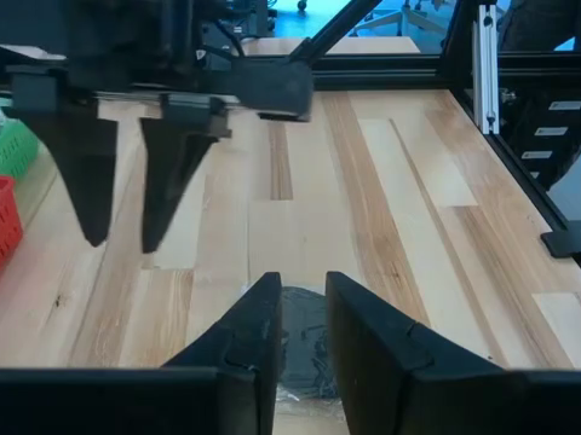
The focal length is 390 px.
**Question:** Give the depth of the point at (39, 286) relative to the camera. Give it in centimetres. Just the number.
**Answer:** 29.9

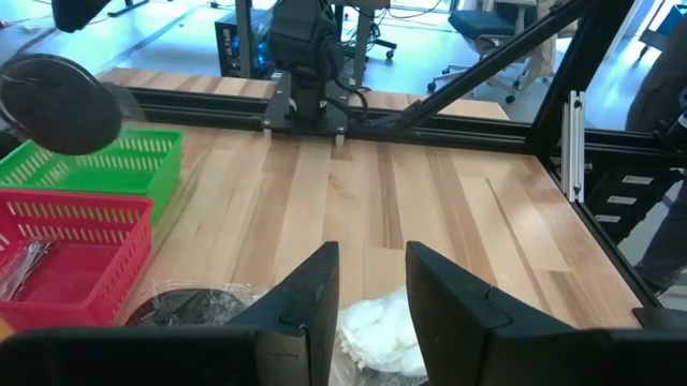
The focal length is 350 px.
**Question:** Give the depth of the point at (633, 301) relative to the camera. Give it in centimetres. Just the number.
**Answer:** 33.4

